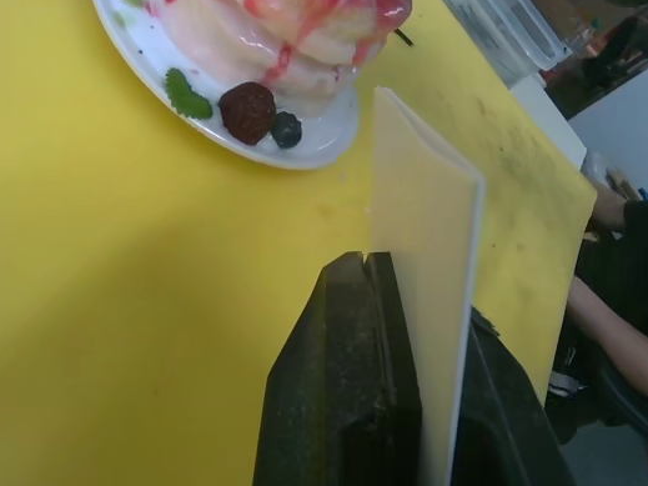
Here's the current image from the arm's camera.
The photo places the spot at (567, 129) at a depth of 0.687 meters.
From the lens, the spot at (292, 23) is about 0.144 meters away.
Along the camera's viewing axis, the spot at (205, 245) is 0.141 meters out.
The spot at (217, 104) has a depth from the camera of 0.155 meters.
In this image, the spot at (498, 218) is behind the spot at (324, 78) by roughly 0.124 meters.
The camera is separated from the spot at (537, 40) by 0.505 meters.
distance from the spot at (292, 23) to the spot at (567, 129) is roughly 0.657 meters
The straight-line distance between the spot at (217, 104) and the spot at (324, 78) is 0.038 meters.
